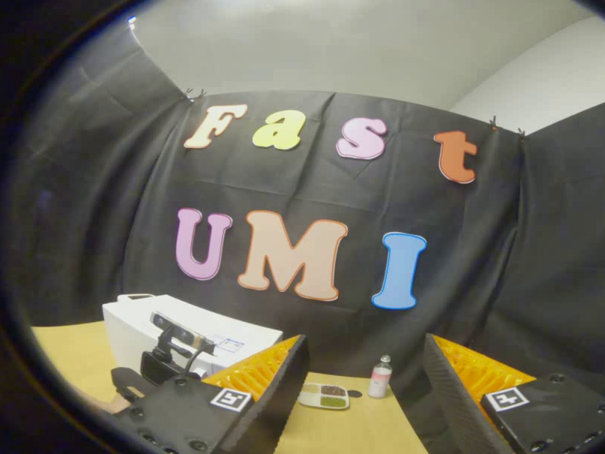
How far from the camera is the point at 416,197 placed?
759 mm

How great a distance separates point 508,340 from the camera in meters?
0.486

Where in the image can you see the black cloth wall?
(601, 261)

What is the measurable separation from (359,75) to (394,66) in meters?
0.305

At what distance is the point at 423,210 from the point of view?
2.466 ft

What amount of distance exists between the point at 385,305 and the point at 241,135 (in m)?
0.943

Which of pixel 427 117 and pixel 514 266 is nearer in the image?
pixel 514 266

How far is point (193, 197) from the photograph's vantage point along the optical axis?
0.918 metres

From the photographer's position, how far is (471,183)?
0.715m

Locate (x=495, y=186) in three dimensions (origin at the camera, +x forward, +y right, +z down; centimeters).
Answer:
(67.2, 71.1, -19.0)

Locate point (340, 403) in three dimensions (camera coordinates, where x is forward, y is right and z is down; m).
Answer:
(0.534, 0.065, 0.601)

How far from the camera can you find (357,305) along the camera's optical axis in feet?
2.511

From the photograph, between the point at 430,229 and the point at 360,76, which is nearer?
the point at 430,229

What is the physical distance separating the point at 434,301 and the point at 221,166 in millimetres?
1003

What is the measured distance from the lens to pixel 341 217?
80.8 centimetres

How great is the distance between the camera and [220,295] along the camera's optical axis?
0.845 metres

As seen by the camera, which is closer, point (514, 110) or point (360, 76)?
point (514, 110)

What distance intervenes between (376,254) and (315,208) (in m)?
0.275
